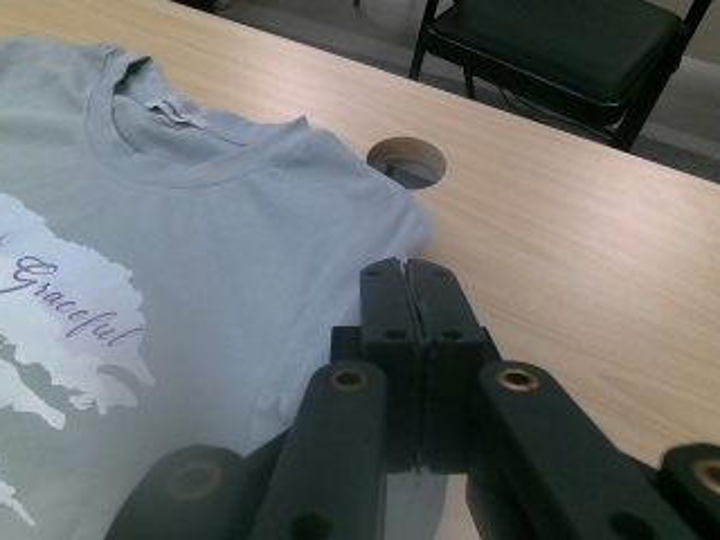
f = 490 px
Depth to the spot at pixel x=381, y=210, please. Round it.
Approx. 11 inches.
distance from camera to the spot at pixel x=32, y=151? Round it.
Approx. 12 inches.
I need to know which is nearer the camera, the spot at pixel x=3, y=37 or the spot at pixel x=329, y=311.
The spot at pixel x=329, y=311.
